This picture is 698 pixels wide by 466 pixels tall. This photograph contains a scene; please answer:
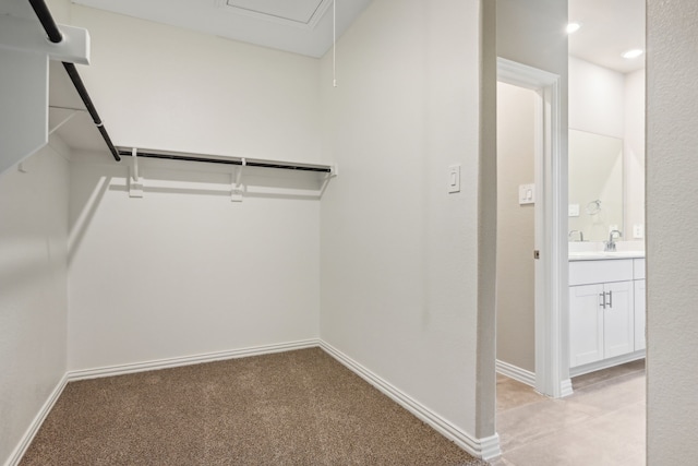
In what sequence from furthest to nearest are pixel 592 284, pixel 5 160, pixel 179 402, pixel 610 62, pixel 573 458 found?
pixel 610 62
pixel 592 284
pixel 179 402
pixel 573 458
pixel 5 160

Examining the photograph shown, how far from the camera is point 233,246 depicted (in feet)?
9.17

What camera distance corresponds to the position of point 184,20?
100 inches

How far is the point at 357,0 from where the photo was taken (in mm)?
2318

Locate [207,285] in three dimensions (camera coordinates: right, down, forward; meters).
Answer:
(-1.04, 0.39, 2.71)

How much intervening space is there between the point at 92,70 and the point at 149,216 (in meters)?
1.00

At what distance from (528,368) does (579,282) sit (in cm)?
64

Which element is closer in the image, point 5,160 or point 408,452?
point 5,160

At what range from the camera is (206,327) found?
270 centimetres

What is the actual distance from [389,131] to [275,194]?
1182mm

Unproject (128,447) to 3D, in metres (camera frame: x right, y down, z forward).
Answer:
(-0.95, 0.92, 1.58)

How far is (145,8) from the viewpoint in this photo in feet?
7.86

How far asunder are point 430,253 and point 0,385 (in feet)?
5.88

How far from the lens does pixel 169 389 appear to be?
7.24ft

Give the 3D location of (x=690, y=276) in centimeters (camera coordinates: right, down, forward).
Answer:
(77, 10, 82)

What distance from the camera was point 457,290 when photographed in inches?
64.2

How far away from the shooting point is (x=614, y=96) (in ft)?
11.2

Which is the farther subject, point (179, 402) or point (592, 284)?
point (592, 284)

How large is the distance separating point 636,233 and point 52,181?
449cm

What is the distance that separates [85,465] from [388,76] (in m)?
2.35

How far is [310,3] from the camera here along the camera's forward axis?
2340 millimetres

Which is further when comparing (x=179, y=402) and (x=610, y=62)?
(x=610, y=62)

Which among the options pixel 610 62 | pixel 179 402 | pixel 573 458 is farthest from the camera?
pixel 610 62
